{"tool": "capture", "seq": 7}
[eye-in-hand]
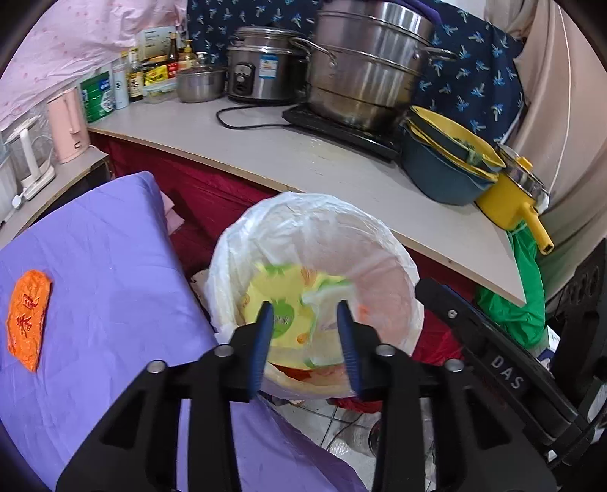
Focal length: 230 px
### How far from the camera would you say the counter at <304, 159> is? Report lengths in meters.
Maybe 0.417 m.

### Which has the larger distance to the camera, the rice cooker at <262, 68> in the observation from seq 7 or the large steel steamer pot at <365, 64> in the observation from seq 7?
The rice cooker, it's more distant.

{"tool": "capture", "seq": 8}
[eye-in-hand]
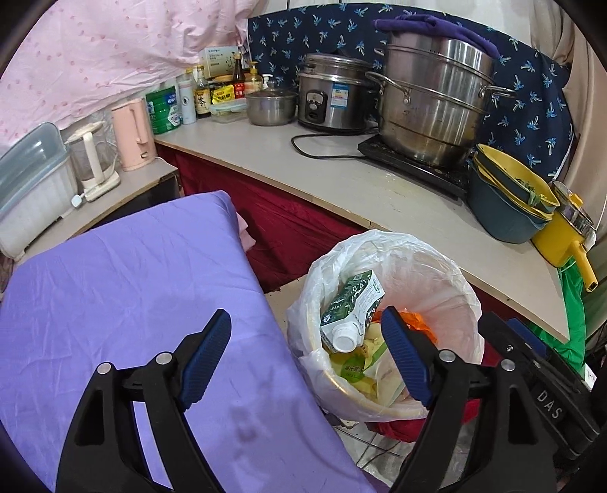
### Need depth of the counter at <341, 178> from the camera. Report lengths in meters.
I'd estimate 0.469 m.

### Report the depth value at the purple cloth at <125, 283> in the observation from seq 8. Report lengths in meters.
It's 0.286 m away.

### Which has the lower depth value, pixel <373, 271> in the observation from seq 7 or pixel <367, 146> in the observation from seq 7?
Pixel <373, 271> in the observation from seq 7 is nearer.

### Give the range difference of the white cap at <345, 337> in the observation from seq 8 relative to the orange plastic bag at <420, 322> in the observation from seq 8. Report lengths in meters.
-0.092 m.

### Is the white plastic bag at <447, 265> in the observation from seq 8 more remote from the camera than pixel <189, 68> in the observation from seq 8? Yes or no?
no

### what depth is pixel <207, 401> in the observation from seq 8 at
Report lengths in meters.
Roughly 0.196 m.

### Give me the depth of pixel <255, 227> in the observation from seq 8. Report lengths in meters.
Around 0.750 m.

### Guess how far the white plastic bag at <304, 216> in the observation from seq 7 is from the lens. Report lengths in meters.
0.332 m or so.

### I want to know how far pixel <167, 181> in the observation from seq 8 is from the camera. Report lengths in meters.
That's 0.608 m.

